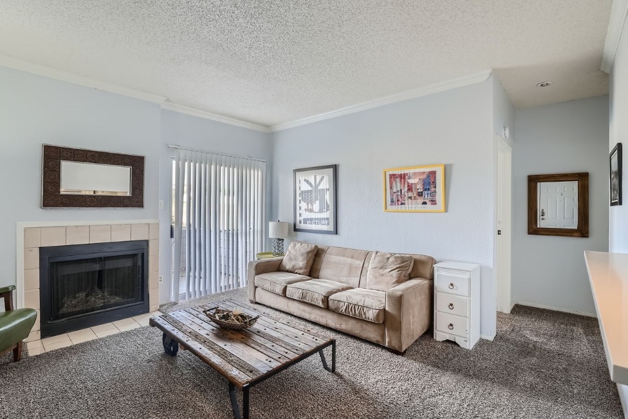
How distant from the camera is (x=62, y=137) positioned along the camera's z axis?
10.5 ft

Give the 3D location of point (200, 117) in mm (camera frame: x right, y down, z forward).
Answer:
(-1623, -1308, 4516)

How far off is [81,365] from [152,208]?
187cm

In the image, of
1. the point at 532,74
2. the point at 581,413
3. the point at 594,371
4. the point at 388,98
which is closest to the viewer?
the point at 581,413

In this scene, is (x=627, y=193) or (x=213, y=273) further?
(x=213, y=273)

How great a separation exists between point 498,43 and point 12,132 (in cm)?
441

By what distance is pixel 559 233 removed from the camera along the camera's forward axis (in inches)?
159

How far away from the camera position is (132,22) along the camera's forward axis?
2335 millimetres

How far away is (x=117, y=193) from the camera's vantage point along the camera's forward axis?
11.7 feet

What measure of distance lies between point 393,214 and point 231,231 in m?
2.40

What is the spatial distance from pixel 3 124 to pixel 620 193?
5.13 meters

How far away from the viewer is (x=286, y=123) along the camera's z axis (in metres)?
5.16

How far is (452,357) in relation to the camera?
9.21 feet

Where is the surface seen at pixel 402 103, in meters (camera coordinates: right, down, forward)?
(1.05, -1.26, 3.85)

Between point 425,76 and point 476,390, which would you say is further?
point 425,76

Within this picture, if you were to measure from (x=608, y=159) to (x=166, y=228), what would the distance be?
5.29 metres

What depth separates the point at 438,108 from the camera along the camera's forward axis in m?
3.57

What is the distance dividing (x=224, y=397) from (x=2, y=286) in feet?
8.11

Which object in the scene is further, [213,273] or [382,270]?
[213,273]

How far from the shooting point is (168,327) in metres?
2.53

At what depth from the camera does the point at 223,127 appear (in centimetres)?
480

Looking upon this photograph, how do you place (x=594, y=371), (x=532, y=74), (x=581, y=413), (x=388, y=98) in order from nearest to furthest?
(x=581, y=413), (x=594, y=371), (x=532, y=74), (x=388, y=98)

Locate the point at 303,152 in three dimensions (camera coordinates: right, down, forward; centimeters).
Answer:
(-17, -89, 496)
